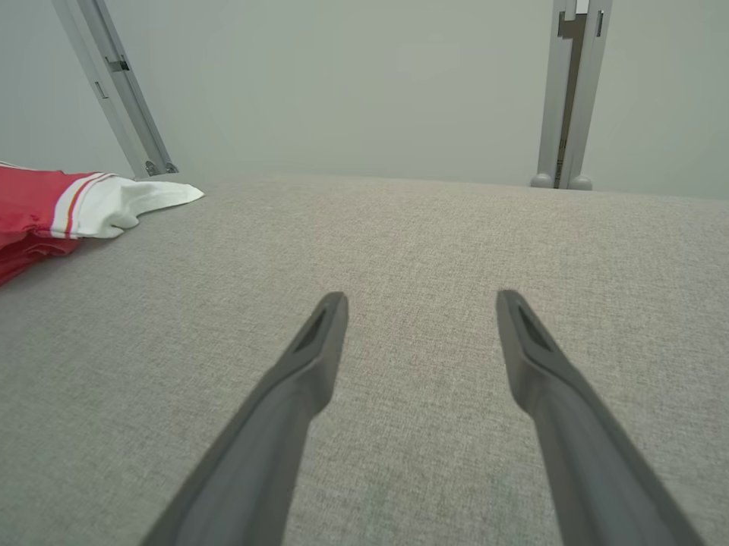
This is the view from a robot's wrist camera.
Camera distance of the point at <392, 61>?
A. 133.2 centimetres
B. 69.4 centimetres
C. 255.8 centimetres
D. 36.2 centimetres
B
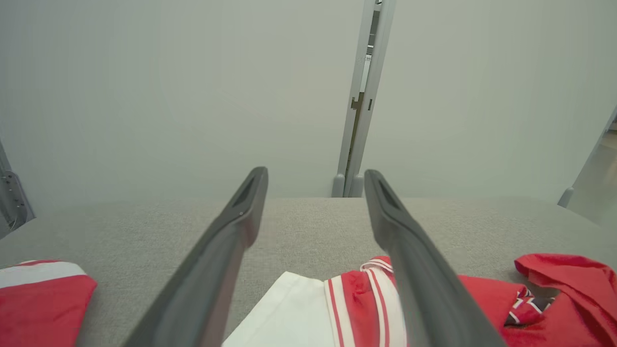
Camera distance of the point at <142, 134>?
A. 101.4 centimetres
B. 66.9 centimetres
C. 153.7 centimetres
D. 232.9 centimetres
B
